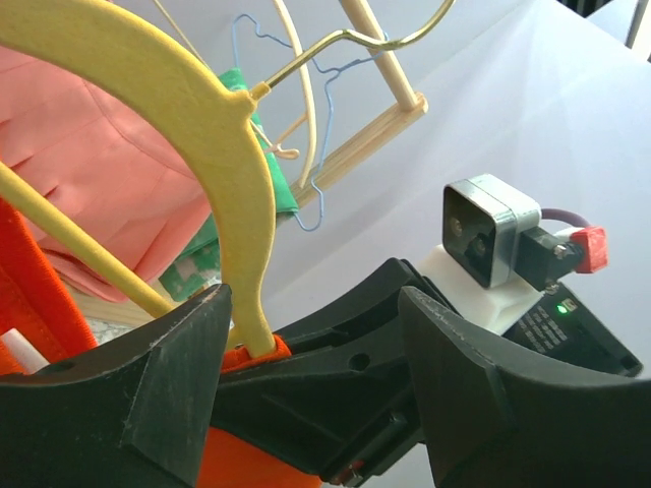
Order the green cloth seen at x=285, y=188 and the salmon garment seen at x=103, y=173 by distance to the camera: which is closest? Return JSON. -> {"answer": "salmon garment"}
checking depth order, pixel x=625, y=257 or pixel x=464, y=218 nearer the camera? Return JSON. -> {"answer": "pixel x=464, y=218"}
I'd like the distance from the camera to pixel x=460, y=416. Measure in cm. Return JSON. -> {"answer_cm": 8.7}
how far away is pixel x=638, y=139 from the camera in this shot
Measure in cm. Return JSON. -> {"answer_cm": 68.2}
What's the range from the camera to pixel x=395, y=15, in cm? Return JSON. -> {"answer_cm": 78.0}
